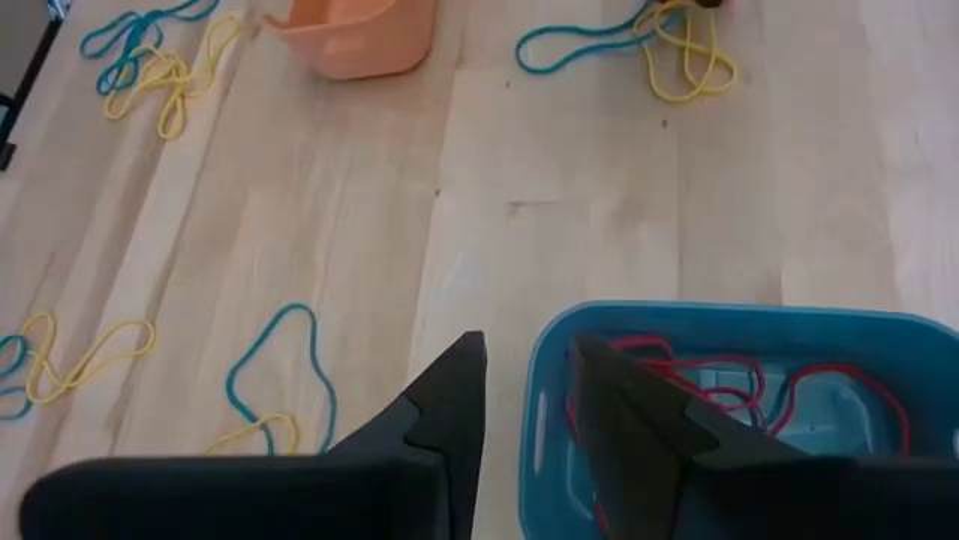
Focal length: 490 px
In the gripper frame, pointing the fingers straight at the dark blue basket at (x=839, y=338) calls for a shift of 13 cm to the right and 3 cm down.
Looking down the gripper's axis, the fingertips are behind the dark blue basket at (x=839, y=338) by 7 cm.
